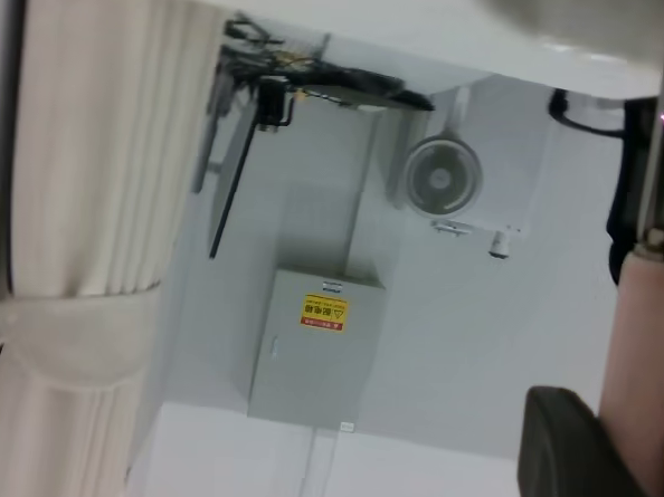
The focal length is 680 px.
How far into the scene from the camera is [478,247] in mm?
3621

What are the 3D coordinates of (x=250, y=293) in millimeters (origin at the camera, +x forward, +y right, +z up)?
(3747, -447, -247)

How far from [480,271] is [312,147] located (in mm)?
1114

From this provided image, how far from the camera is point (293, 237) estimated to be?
3661 mm

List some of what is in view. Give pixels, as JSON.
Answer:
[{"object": "pink spoon", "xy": [643, 369]}]

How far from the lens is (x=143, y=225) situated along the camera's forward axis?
2.328 ft

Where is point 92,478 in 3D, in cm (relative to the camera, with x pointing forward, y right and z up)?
(78.4, -27.4, -26.3)

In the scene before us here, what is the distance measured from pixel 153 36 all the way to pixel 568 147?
315.4 cm

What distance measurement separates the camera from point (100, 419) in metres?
0.765

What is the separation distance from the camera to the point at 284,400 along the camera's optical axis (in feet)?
12.781

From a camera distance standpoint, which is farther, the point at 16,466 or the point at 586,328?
the point at 586,328

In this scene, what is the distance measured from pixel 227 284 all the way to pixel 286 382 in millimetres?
662

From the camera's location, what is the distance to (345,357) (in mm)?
3811

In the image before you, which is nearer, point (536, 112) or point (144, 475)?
point (536, 112)

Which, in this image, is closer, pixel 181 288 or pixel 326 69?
pixel 326 69

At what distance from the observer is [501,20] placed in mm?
447

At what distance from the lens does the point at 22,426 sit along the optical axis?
28.57 inches

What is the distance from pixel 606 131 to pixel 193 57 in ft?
8.427
